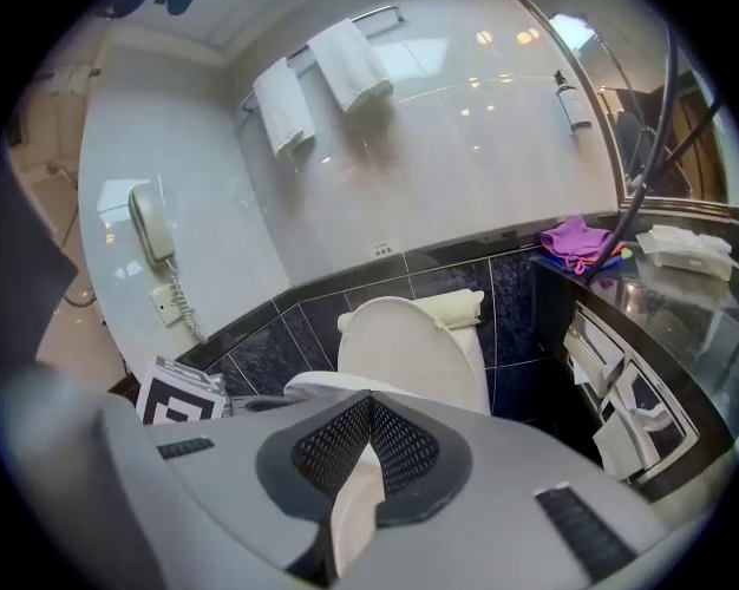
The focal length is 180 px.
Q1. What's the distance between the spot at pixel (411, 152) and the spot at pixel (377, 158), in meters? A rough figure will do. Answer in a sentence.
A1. The vector from the spot at pixel (411, 152) to the spot at pixel (377, 158) has a length of 0.09 m.

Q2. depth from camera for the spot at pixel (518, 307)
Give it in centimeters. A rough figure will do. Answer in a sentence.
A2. Measured from the camera, the spot at pixel (518, 307) is 44 cm away.

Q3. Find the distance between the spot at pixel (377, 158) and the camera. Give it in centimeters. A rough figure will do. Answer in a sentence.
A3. The estimated depth of the spot at pixel (377, 158) from the camera is 42 cm.

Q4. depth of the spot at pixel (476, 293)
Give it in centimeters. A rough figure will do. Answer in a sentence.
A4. Along the camera's viewing axis, the spot at pixel (476, 293) is 43 cm out.

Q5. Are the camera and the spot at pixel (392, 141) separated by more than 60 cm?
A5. no

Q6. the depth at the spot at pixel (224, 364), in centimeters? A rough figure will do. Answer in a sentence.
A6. Along the camera's viewing axis, the spot at pixel (224, 364) is 40 cm out.

